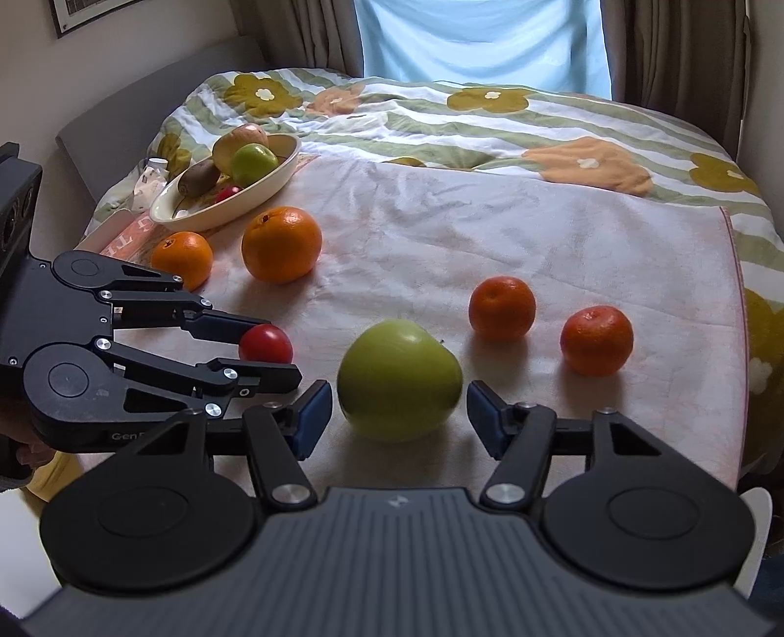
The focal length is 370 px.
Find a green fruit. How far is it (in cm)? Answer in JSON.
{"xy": [398, 381], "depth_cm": 12.1}
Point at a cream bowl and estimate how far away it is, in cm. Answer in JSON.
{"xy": [284, 144], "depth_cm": 41.6}
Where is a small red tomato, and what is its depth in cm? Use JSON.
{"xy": [265, 343], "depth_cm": 19.0}
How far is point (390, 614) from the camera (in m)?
0.033
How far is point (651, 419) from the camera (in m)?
0.140
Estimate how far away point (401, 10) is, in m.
1.240
